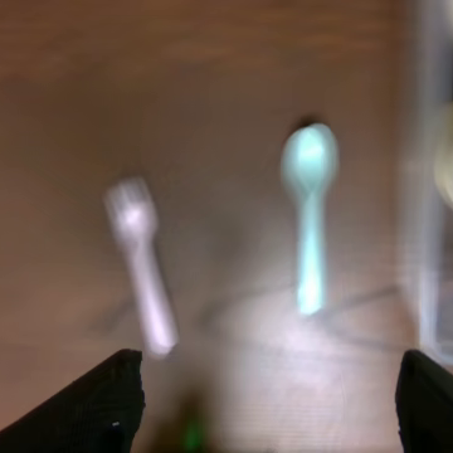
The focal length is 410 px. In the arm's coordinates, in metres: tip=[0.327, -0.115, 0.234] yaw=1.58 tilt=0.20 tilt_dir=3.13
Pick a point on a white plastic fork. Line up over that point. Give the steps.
White plastic fork: at (130, 206)
Going straight down, the gripper lands at: (261, 190)
Error right in the image: about -0.108 m
Error up in the image: about -0.014 m
Image right, in the arm's axes = (cos(yaw), sin(yaw)) = (cos(1.58), sin(1.58)) = (-0.009, 1.000)
Image up, in the arm's axes = (-sin(yaw), cos(yaw)) = (-1.000, -0.009)
Move = error right * image right + error up * image up = -0.108 * (-0.009, 1.000) + (-0.014) * (-1.000, -0.009) = (0.015, -0.108) m
Goal = tip + move = (0.327, -0.115) + (0.015, -0.108) = (0.342, -0.223) m
Distance to move = sqrt(0.015^2 + (-0.108)^2) = 0.109 m
Lined up before the move (within 0.02 m)? 0.109 >= 0.02, so no
